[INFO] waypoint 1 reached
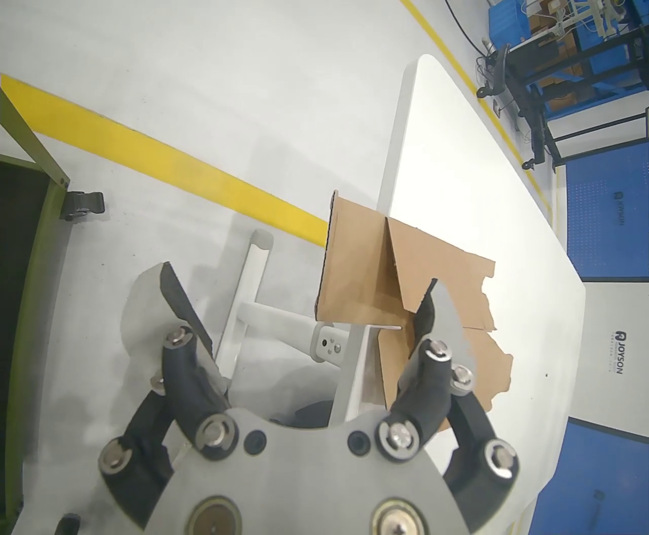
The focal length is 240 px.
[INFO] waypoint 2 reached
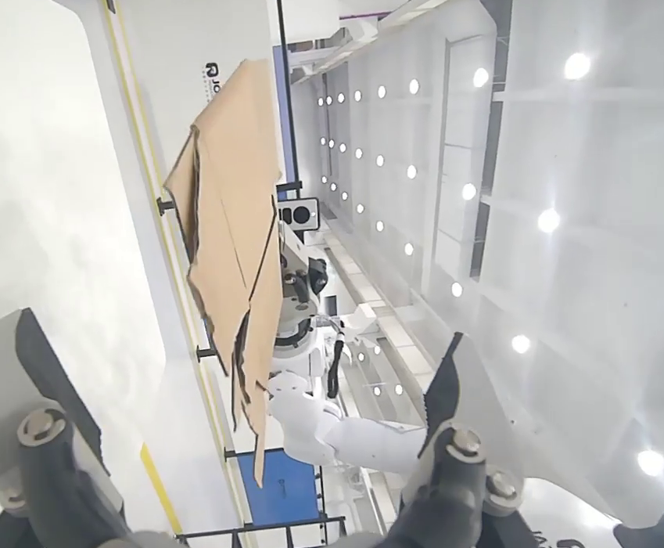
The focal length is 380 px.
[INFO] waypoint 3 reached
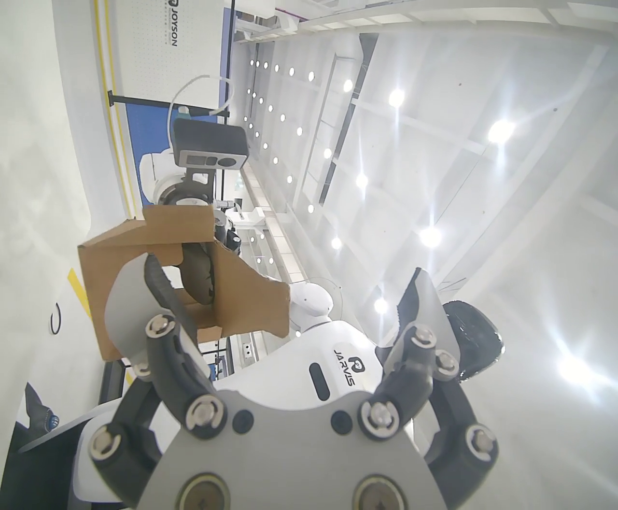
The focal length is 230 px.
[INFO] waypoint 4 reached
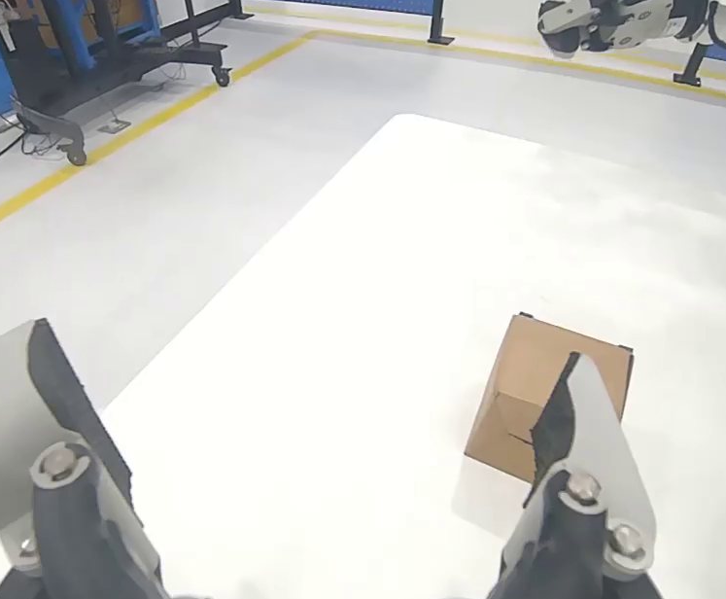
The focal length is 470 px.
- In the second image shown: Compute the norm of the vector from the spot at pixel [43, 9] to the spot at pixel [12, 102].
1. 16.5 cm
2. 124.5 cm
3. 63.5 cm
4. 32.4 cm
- 1
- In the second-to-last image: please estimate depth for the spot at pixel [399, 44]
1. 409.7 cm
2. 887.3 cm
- 1
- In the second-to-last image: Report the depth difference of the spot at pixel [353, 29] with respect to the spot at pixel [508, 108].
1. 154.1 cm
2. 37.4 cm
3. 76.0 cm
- 1
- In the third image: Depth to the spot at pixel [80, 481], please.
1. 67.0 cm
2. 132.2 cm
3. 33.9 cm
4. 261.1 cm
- 3
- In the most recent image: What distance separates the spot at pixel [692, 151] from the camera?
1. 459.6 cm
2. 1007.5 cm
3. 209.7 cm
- 3
